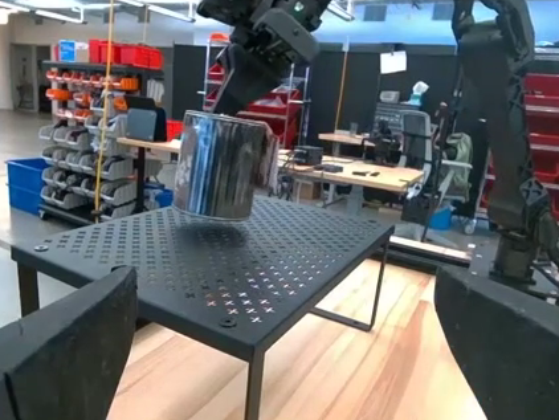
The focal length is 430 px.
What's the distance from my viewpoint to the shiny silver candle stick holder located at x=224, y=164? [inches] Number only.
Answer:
15.2
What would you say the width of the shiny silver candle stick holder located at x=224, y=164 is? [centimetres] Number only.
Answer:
9.3
